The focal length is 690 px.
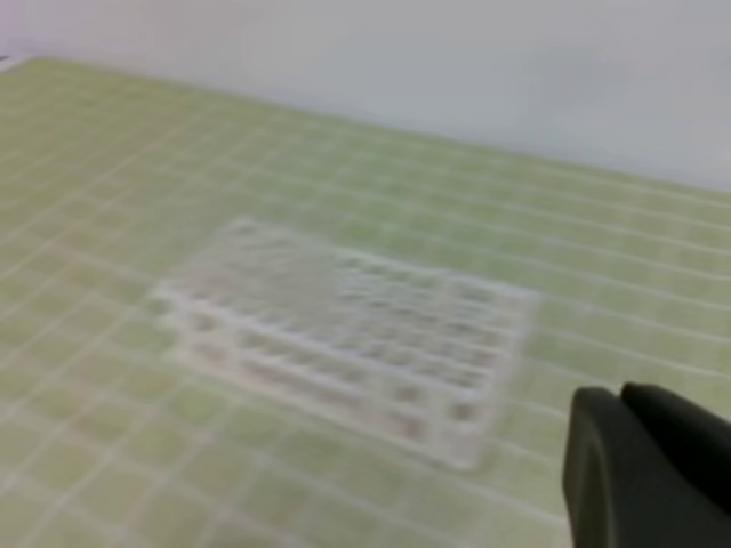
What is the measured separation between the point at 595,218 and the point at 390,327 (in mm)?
307

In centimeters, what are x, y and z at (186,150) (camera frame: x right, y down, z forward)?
(-19.0, -16.5, 79.8)

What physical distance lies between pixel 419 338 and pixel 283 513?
13.5cm

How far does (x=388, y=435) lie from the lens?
451 mm

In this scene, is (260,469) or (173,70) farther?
(173,70)

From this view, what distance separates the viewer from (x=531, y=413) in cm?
47.1

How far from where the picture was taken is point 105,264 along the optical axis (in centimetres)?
62.6

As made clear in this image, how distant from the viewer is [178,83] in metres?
0.94

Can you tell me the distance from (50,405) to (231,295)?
0.492ft

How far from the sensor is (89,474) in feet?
1.46

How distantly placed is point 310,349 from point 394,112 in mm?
459

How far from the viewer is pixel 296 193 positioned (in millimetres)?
714

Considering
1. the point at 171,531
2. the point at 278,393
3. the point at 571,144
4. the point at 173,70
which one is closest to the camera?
the point at 171,531

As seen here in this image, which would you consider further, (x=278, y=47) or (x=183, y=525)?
(x=278, y=47)

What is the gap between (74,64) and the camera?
1.01 metres

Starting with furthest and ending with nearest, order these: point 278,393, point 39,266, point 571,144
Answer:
point 571,144
point 39,266
point 278,393

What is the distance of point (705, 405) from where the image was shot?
1.548ft

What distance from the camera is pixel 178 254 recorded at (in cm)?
63.5

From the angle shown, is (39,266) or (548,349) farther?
(39,266)

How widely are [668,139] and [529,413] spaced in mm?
372

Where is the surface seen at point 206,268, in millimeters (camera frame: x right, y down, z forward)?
(-109, -18, 513)

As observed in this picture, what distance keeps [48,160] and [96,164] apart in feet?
0.20

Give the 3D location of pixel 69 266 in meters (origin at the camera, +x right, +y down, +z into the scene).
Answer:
(-0.254, -0.024, 0.627)
